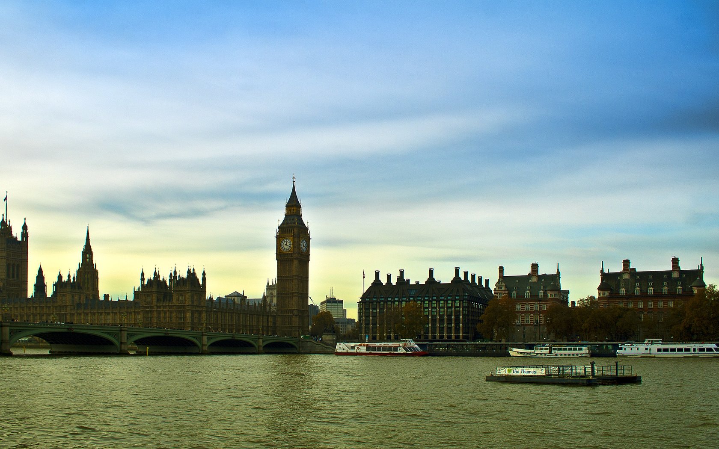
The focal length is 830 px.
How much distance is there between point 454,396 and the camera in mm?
51531

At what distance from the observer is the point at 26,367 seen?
74.6 meters

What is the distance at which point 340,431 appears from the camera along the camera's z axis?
121ft

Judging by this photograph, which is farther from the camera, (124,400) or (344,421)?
(124,400)

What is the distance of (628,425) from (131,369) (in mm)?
50267

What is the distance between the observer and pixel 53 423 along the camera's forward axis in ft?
123

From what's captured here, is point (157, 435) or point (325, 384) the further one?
point (325, 384)

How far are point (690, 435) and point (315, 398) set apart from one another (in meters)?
22.8

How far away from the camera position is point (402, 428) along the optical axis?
3744cm

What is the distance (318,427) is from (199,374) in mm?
35130

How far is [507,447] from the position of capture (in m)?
32.8

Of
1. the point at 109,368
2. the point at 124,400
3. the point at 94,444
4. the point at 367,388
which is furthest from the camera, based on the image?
the point at 109,368

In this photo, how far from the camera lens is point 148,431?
35.5 meters

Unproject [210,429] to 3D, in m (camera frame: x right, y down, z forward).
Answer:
(-6.57, 9.04, 36.66)

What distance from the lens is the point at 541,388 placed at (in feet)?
185

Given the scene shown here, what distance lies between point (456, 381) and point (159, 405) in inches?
1067

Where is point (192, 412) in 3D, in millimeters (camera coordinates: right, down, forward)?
(-8545, 9595, 42438)

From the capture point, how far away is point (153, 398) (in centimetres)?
4856

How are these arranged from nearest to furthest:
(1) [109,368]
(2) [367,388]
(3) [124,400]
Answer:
(3) [124,400] → (2) [367,388] → (1) [109,368]

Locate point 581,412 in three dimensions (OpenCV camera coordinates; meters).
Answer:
(11.46, 9.72, 42.78)

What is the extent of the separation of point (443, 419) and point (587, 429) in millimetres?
6944

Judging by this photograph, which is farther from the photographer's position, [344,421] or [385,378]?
[385,378]

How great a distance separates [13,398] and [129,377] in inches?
683
